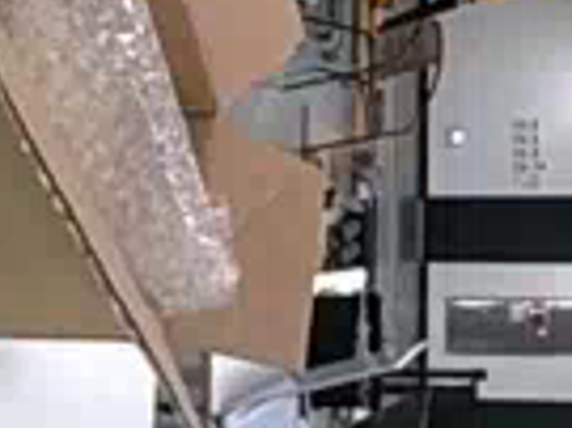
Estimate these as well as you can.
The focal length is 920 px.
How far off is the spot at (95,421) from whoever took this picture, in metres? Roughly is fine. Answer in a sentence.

The spot at (95,421) is at a depth of 0.66 meters.

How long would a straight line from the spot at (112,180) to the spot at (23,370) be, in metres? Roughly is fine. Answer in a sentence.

The Euclidean distance from the spot at (112,180) to the spot at (23,370) measures 0.26 meters.

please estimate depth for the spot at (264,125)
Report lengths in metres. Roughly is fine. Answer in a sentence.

Relative to the camera, the spot at (264,125) sits at a depth of 4.21 meters.

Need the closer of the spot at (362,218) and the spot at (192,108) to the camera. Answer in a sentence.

From the camera's viewpoint, the closer of the spot at (362,218) and the spot at (192,108) is the spot at (192,108).

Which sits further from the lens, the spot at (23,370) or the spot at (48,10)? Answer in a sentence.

Between the spot at (23,370) and the spot at (48,10), the one that lies farther from the camera is the spot at (23,370).

